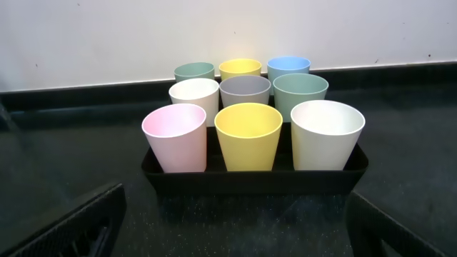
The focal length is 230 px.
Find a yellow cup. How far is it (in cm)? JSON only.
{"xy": [248, 122], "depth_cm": 30.7}
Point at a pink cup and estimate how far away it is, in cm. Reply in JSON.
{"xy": [173, 125], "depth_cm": 31.3}
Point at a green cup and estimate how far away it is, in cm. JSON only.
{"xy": [307, 86], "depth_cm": 37.4}
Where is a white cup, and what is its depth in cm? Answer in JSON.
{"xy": [327, 121], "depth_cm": 28.9}
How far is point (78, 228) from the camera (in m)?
0.07
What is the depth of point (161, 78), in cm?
53.6
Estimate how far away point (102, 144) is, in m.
0.41
